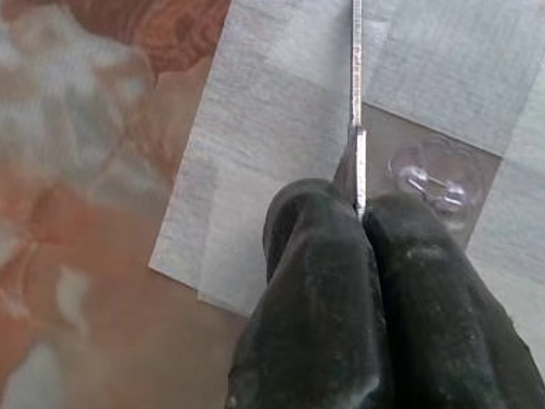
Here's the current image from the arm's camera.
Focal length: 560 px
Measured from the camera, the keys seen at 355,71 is 12.1 centimetres away.
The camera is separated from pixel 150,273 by 13.5 centimetres.
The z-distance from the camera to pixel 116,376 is 14.1 centimetres.
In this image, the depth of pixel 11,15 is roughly 12.7 centimetres.
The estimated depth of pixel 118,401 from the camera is 14.2 centimetres.
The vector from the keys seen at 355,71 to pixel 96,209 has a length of 6.7 centimetres.
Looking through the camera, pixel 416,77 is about 12.1 centimetres away.
